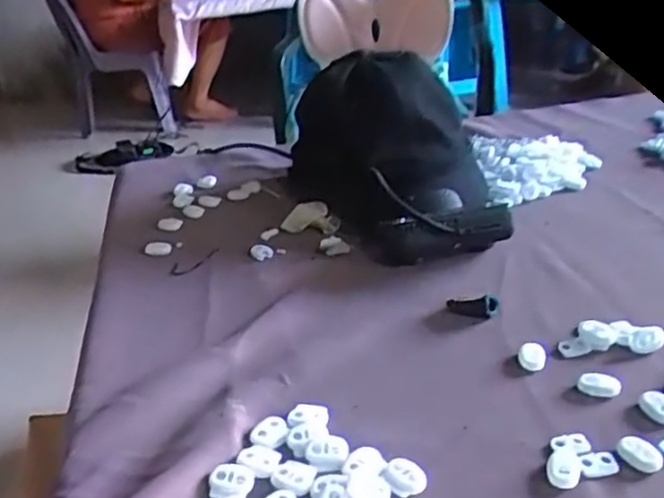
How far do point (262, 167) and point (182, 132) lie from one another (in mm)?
1880

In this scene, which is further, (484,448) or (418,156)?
(418,156)

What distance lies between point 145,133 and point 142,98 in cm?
16.5

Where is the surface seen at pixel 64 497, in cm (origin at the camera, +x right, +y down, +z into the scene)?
(-13.7, 12.7, 35.3)

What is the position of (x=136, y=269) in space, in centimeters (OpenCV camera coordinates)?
(-16.5, 1.7, 58.4)

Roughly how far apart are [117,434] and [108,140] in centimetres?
226.1

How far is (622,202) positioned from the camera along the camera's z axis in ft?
1.932

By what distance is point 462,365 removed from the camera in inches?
16.79

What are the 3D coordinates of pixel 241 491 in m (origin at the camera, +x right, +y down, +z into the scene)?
(-0.045, 0.121, 0.344)

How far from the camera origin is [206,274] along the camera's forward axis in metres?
0.554

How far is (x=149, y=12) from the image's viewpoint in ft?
7.741

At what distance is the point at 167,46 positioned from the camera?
93.58 inches

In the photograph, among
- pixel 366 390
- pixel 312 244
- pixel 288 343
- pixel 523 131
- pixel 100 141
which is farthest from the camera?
pixel 100 141

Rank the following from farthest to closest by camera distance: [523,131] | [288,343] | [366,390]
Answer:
[523,131]
[288,343]
[366,390]

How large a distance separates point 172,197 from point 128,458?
0.383 meters

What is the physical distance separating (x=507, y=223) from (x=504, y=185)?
0.387ft

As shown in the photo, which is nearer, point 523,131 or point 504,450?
point 504,450

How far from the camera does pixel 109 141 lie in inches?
96.76

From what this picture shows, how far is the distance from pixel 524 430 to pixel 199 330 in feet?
0.749

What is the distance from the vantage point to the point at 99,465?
14.54 inches

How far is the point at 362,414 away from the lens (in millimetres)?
391

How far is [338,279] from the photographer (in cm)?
53.4

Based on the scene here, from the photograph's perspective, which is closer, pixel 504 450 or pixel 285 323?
pixel 504 450
